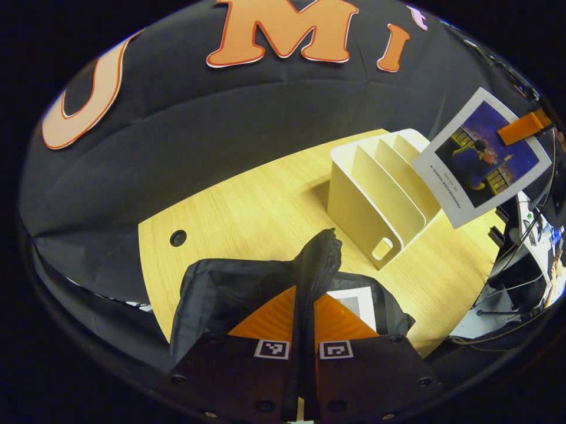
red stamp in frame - no
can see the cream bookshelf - yes
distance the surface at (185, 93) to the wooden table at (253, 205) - 0.37 m
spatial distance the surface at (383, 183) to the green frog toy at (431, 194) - not in this picture
